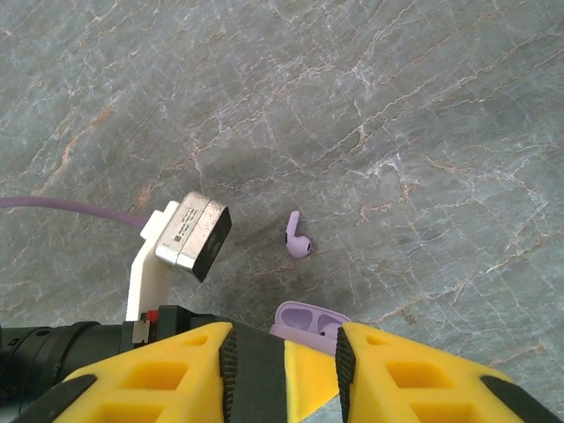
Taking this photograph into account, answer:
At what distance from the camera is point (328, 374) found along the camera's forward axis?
165 millimetres

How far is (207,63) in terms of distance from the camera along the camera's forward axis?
295 mm

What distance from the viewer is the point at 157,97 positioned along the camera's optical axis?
0.311 m

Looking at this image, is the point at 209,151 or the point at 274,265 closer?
the point at 274,265

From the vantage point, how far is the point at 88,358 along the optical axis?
0.155m

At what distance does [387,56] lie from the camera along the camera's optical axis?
0.240 m

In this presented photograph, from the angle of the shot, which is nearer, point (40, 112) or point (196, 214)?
point (196, 214)

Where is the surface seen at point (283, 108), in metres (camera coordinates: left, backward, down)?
(0.002, -0.265, -0.077)

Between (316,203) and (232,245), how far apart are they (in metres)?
0.075

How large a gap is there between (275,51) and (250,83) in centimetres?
3.1

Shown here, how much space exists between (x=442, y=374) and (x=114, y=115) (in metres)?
0.349

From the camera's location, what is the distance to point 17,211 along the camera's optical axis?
365 mm

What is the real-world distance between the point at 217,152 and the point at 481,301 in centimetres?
21.6

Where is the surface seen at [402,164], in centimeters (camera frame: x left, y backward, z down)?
(-7.8, -23.0, -3.0)

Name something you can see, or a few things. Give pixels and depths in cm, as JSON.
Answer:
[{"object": "case", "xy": [310, 321], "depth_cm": 21.6}, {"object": "loose purple earbud", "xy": [297, 248], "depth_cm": 25.0}]

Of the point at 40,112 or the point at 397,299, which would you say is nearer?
the point at 397,299

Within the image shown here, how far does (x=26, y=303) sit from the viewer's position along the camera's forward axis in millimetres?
347

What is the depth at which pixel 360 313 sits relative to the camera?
0.230 metres
